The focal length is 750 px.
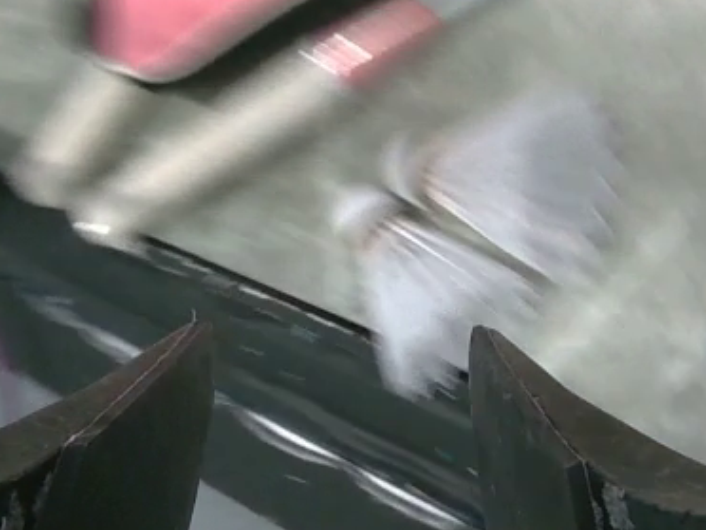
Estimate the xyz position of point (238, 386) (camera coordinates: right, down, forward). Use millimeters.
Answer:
(-57, 60, 374)

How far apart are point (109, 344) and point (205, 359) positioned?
295 millimetres

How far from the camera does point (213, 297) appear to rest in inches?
14.76

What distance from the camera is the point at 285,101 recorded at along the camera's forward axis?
12.06 inches

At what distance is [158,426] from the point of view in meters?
0.11

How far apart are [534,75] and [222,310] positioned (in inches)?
7.47

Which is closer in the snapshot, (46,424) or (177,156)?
(46,424)

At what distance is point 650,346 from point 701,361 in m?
0.02

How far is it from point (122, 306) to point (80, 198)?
0.06 m

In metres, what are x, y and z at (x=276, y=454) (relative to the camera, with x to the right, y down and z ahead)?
(-0.038, 0.093, 0.369)

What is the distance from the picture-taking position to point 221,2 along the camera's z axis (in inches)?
11.36

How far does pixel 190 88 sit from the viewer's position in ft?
1.13

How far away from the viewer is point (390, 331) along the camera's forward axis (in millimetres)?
280

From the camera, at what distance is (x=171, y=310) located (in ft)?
1.29

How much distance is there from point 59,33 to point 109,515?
368mm

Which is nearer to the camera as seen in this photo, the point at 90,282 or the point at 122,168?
the point at 122,168

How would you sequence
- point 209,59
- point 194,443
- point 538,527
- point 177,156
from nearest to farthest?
1. point 538,527
2. point 194,443
3. point 209,59
4. point 177,156

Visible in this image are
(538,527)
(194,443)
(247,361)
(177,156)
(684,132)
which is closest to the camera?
(538,527)

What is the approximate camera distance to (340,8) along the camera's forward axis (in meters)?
0.28

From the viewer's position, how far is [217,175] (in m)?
0.34

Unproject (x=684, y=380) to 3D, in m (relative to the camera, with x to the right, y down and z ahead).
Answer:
(0.120, 0.042, 0.267)

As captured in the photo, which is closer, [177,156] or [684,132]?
[684,132]

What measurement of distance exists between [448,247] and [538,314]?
45 mm
